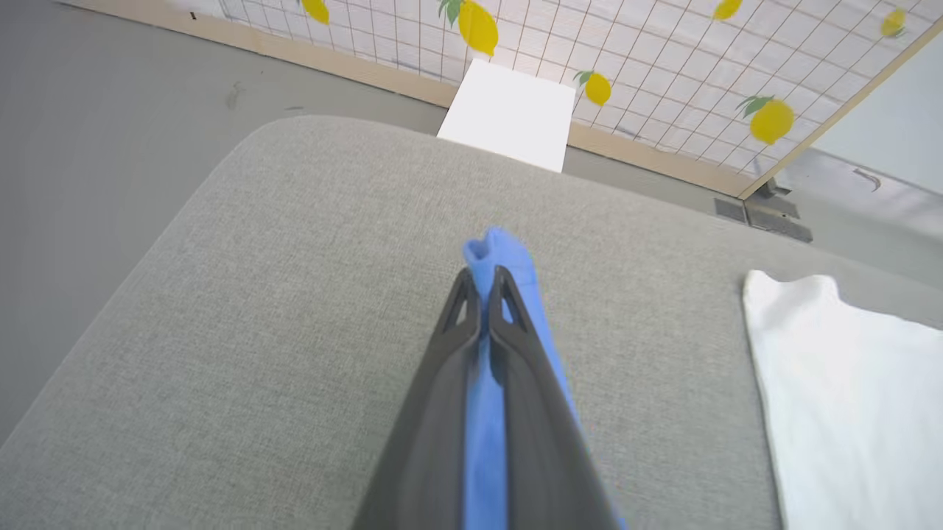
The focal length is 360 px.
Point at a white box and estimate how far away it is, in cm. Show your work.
Position in the image: (507, 110)
Edge pixels: (455, 97), (569, 130)
Size in pixels = √((569 − 455)² + (130 − 97)²) = 119 px
Actual size ≈ 22.2 cm
Depth = focal length × actual size ÷ size in pixels = 360 × 22.2 ÷ 119 = 67.2 cm
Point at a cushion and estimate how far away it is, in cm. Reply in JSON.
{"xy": [258, 294], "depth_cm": 23.2}
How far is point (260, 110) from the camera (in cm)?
80.4
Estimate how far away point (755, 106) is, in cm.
66.7
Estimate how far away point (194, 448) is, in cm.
18.7
